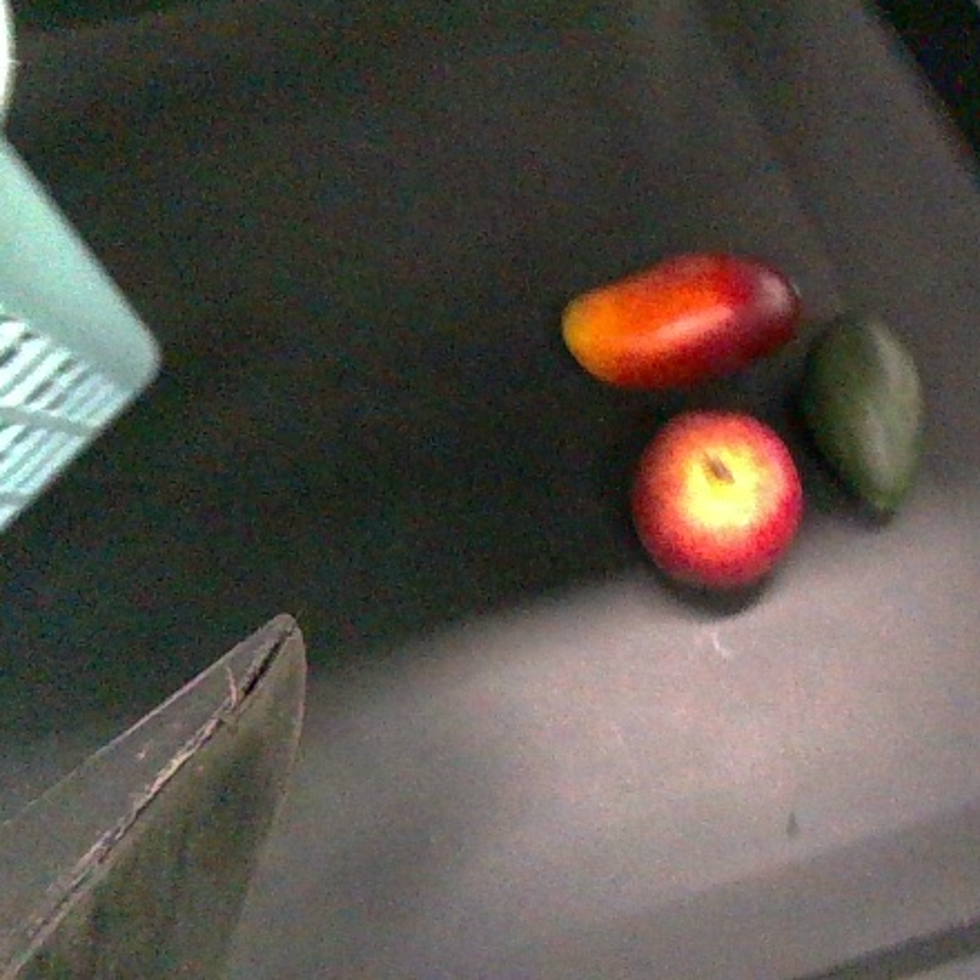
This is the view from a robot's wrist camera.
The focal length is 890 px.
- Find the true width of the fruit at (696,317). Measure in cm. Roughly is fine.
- about 7 centimetres
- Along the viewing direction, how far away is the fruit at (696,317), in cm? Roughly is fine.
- about 45 centimetres
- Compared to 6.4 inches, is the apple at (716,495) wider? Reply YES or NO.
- NO
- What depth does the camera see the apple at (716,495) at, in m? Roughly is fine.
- about 0.38 metres
